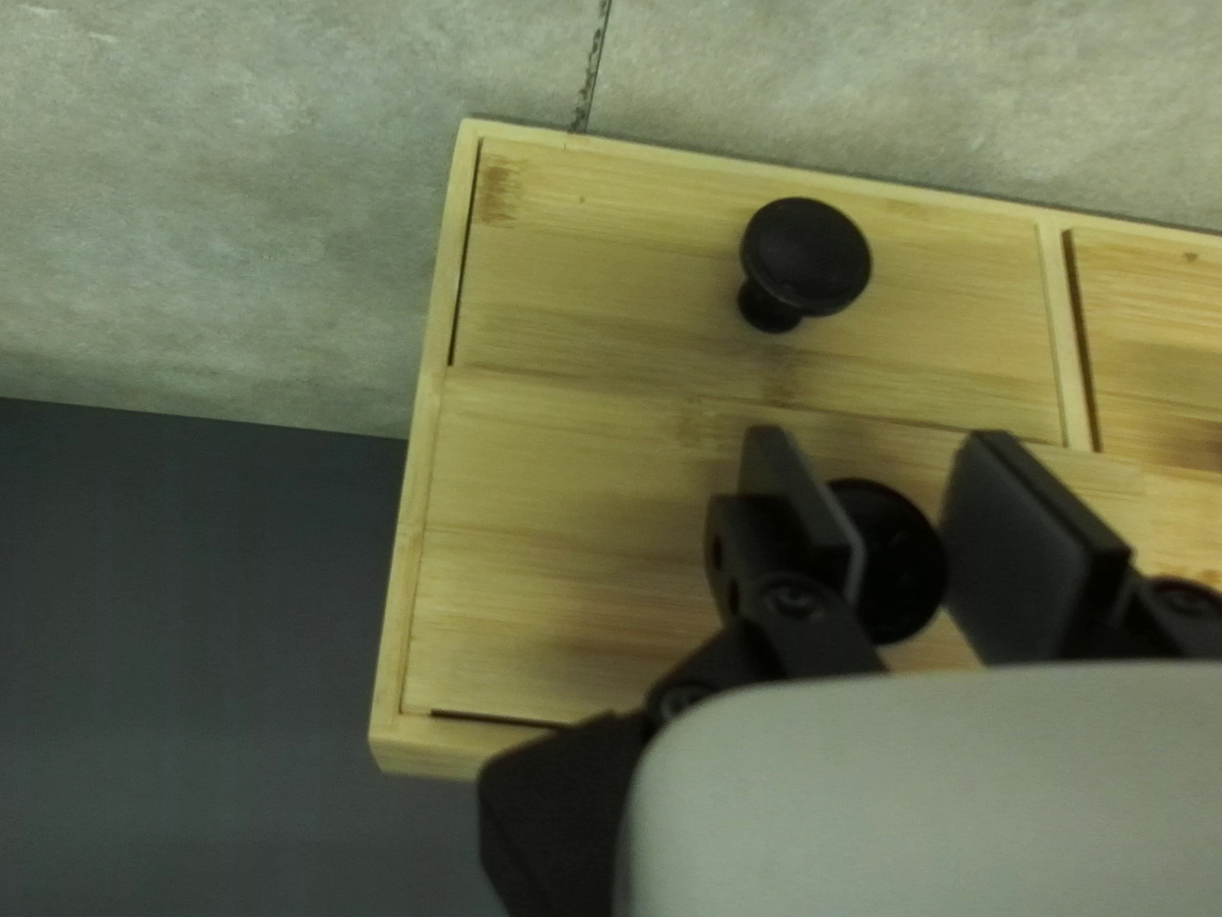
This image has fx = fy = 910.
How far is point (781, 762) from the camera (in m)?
0.07
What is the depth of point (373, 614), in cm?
47.7
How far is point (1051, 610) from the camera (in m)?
0.13
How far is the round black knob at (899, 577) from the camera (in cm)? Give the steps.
True size ≈ 2.9 cm
Opposite edges: (878, 483), (912, 634)
Apparent size = sqrt((912 - 878)^2 + (634 - 483)^2) = 155 px
Distance = focal length * true size / apparent size = 910 * 2.9 / 155 = 17.0 cm
